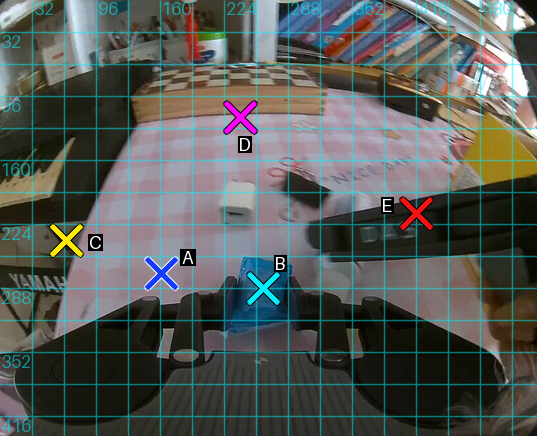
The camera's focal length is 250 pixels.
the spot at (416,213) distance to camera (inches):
2.6
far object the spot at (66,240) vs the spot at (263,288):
spot at (66,240)
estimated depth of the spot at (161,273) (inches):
6.8
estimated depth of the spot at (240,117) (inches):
13.0
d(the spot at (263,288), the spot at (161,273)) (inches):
3.3
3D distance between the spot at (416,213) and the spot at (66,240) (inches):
44.0
